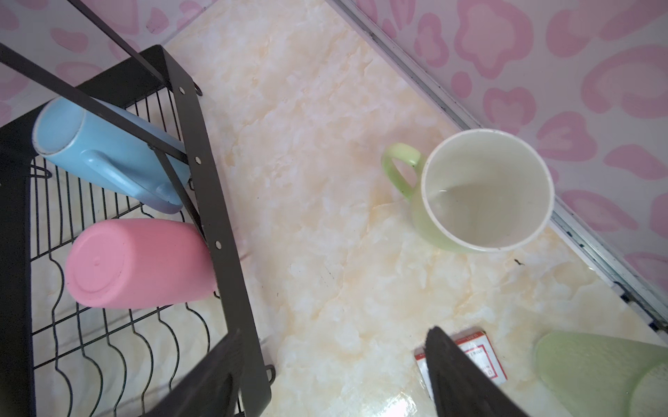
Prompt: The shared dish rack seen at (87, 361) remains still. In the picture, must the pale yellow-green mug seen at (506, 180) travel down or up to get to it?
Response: down

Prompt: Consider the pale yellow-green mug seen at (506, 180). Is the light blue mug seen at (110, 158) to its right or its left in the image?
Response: left

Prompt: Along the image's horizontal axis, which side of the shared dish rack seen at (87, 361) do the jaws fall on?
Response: right

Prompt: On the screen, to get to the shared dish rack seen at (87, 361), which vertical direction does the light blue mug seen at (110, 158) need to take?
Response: down

